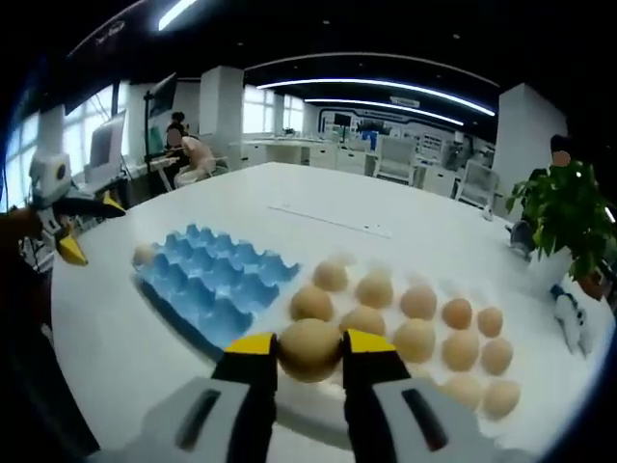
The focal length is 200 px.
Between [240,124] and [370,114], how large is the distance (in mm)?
4199

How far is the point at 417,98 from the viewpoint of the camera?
13.941 feet

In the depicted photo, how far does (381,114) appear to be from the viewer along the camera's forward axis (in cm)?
543.7

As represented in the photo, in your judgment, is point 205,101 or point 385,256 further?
point 205,101

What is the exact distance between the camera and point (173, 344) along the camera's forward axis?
156mm

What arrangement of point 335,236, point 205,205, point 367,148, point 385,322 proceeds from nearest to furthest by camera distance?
point 385,322 < point 335,236 < point 205,205 < point 367,148

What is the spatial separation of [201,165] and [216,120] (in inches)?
89.05

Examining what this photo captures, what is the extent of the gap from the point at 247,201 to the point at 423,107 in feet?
21.395

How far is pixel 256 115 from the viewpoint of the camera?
4867 millimetres

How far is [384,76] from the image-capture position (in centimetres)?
328.4

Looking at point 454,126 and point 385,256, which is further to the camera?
point 454,126

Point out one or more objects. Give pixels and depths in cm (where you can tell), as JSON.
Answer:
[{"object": "blue egg tray", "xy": [214, 286], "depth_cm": 21.1}, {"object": "white tray", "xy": [289, 405], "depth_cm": 10.9}, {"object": "potted plant", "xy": [562, 207]}, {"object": "tan egg", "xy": [308, 345], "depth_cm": 10.0}]

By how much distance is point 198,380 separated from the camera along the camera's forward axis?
0.052 m

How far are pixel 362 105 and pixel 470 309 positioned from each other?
23.240ft

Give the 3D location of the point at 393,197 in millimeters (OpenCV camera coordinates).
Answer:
(296, -149, 668)

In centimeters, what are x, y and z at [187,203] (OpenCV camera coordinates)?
(-36.2, -10.6, 51.1)

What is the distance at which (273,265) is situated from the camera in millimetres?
259

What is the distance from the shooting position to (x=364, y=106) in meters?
5.450
